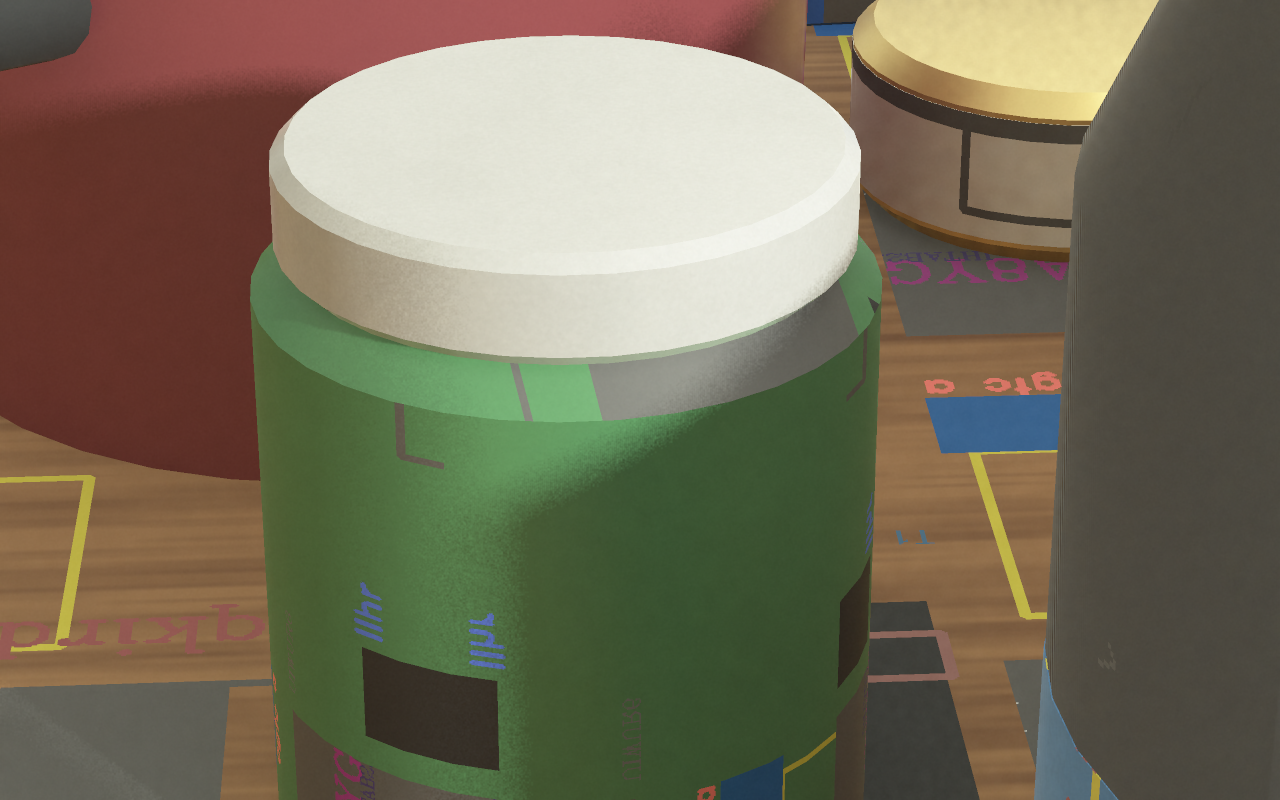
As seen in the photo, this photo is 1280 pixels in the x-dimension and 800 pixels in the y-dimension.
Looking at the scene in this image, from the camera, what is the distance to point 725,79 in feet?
1.503

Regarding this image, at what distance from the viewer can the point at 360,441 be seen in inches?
16.67

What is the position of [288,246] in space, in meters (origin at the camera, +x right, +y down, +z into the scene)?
(-0.044, -0.019, 0.430)

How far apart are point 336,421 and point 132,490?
157 millimetres

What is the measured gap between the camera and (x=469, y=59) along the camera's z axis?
465 mm

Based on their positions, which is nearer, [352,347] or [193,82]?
[352,347]

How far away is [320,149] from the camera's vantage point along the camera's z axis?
437 millimetres

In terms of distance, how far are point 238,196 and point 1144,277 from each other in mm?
358

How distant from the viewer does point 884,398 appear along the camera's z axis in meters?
0.604

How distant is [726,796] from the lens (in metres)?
0.444

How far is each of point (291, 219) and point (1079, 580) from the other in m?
0.218

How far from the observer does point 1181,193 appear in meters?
0.206

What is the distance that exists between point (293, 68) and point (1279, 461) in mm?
357

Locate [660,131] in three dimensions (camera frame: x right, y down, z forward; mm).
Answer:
(3, -35, 442)

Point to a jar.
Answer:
[567, 430]

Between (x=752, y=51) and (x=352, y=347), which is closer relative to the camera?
(x=352, y=347)

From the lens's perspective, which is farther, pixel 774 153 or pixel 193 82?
pixel 193 82

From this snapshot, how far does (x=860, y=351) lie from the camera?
17.15 inches
